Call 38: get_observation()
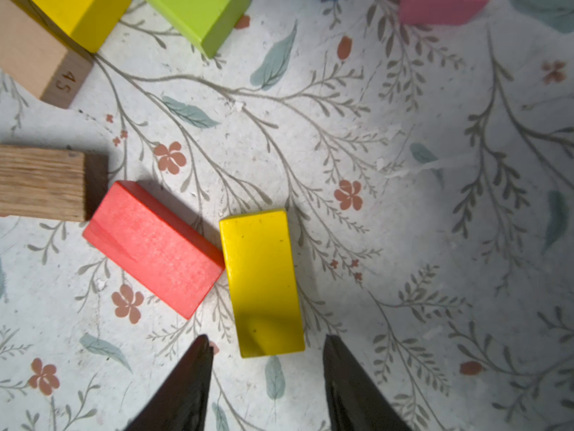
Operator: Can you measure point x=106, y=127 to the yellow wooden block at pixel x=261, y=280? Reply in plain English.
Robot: A string stretched from point x=106, y=127 to the yellow wooden block at pixel x=261, y=280 would measure 0.102 metres.
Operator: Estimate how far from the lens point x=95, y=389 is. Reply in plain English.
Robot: The depth of point x=95, y=389 is 0.125 metres.
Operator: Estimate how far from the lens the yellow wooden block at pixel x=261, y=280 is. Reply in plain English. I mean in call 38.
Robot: Measured from the camera, the yellow wooden block at pixel x=261, y=280 is 0.106 metres away.
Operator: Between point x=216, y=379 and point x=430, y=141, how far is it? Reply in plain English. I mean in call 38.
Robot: The direct distance between point x=430, y=141 and point x=216, y=379 works out to 0.154 metres.
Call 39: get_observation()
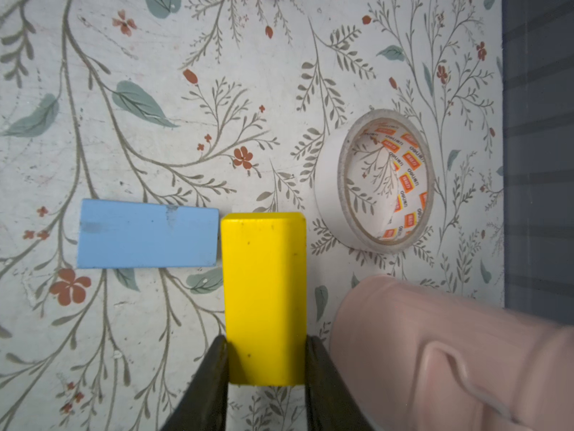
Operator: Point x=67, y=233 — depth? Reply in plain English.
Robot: The range from the camera to point x=67, y=233 is 0.106 metres.
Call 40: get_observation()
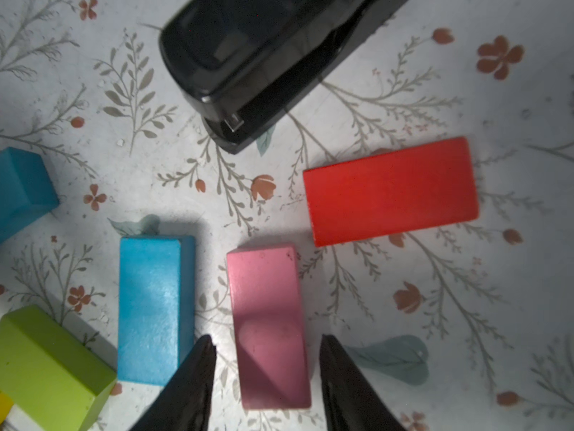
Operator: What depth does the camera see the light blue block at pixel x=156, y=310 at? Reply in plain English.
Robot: Seen from the camera, the light blue block at pixel x=156, y=310 lies at a depth of 0.101 metres.
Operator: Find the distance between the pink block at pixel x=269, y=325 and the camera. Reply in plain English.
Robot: The scene depth at the pink block at pixel x=269, y=325 is 0.098 metres.
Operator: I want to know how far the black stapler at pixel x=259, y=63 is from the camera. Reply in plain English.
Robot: The picture puts the black stapler at pixel x=259, y=63 at a depth of 0.069 metres.
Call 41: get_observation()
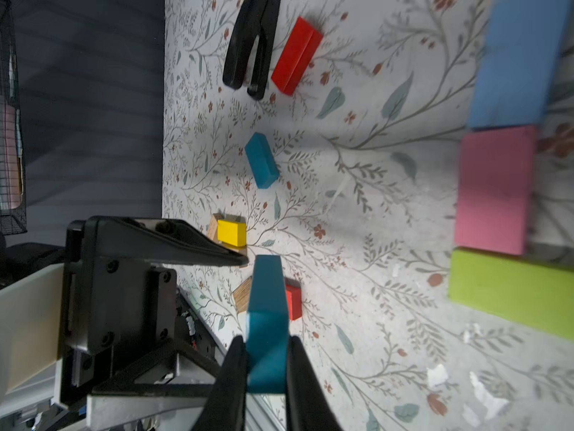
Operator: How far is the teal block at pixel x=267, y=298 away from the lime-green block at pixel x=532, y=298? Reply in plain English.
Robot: A string stretched from the teal block at pixel x=267, y=298 to the lime-green block at pixel x=532, y=298 would measure 0.135 metres.
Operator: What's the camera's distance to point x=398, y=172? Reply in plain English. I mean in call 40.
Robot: The depth of point x=398, y=172 is 0.094 metres.
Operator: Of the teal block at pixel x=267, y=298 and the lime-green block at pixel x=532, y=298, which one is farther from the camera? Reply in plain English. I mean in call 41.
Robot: From the camera's viewpoint, the farther of the lime-green block at pixel x=532, y=298 and the teal block at pixel x=267, y=298 is the lime-green block.
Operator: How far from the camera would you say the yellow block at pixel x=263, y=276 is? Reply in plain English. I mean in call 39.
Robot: The yellow block at pixel x=263, y=276 sits 0.085 metres from the camera.
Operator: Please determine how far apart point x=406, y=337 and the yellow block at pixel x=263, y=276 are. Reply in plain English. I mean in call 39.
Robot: Taking depth into account, point x=406, y=337 and the yellow block at pixel x=263, y=276 are 0.098 metres apart.
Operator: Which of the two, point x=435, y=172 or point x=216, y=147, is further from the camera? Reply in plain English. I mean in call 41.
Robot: Of point x=435, y=172 and point x=216, y=147, the one sitting further away is point x=216, y=147.
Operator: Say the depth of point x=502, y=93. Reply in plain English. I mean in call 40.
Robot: Point x=502, y=93 appears at a camera distance of 0.106 metres.
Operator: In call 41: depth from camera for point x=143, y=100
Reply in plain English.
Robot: Relative to the camera, point x=143, y=100 sits at a depth of 0.621 metres.
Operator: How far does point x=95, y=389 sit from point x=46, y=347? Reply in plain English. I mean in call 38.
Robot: The vector from point x=46, y=347 to point x=95, y=389 has a length of 0.034 metres.
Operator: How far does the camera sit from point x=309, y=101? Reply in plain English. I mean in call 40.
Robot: In camera coordinates, point x=309, y=101 has a depth of 0.110 metres.
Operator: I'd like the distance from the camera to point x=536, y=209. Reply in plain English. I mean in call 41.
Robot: Looking through the camera, point x=536, y=209 is about 0.138 metres away.
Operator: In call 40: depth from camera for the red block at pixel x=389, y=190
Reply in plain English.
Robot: The range from the camera to the red block at pixel x=389, y=190 is 0.094 metres.
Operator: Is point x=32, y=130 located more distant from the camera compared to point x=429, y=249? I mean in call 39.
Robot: No
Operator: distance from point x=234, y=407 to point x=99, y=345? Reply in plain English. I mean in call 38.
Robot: Point x=234, y=407 and point x=99, y=345 are 0.078 metres apart.
